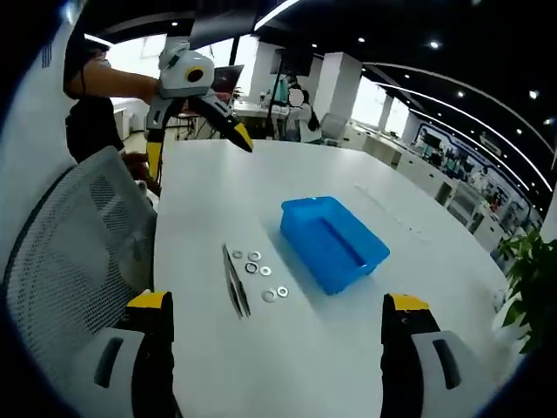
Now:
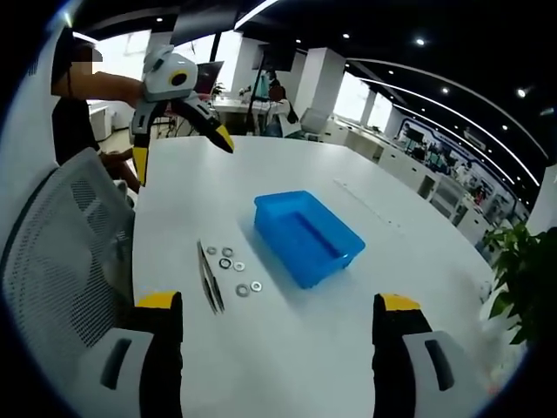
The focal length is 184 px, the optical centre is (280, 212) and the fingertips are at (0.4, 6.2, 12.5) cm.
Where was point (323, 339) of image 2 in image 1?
[346, 345]
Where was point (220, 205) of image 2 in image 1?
[245, 210]
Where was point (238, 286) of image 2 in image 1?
[265, 291]
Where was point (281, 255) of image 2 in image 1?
[307, 261]
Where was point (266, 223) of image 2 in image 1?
[293, 228]
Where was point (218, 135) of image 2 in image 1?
[237, 133]
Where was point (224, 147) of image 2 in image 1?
[243, 146]
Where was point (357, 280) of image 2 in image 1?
[381, 287]
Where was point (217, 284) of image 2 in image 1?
[243, 288]
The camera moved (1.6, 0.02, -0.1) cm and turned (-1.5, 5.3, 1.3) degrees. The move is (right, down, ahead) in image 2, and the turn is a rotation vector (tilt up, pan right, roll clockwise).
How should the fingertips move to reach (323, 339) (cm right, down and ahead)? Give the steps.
Match in image 1: (346, 345)
Lens distortion: too large to triangulate
Depth by eye ≈ 18.6 cm
Right of the camera ≈ 5.4 cm
Down from the camera ≈ 15.8 cm
From the fingertips = (right, down, depth) − fingertips = (5.4, 15.8, 18.6) − (0.4, 6.2, 12.5) = (5.0, 9.6, 6.1) cm
Would closing now pinch that exact spot? no
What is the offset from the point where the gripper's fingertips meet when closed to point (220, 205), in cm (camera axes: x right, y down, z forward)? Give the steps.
Match in image 1: (245, 210)
Lens distortion: small
Corrected for the turn = (245, 210) rotated by (1.5, -5.3, -1.3) degrees = (227, 206)
Disparity in x = 227 − 220 = 7 px, too small to triangulate
Depth by eye ≈ 35.3 cm
Right of the camera ≈ -11.8 cm
Down from the camera ≈ -1.4 cm
From the fingertips = (right, down, depth) − fingertips = (-11.8, -1.4, 35.3) − (0.4, 6.2, 12.5) = (-12.2, -7.6, 22.8) cm
Would closing now pinch that exact spot? no
